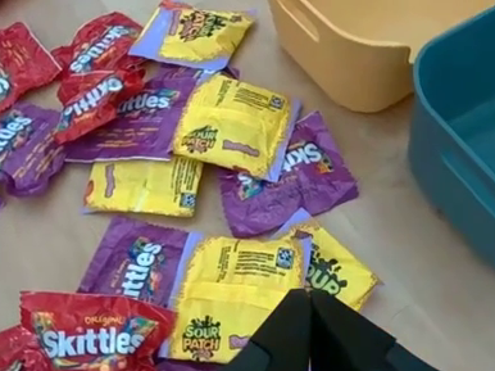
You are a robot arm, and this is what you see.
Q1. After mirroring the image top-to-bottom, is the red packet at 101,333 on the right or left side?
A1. left

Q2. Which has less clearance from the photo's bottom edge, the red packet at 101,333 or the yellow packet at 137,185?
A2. the red packet

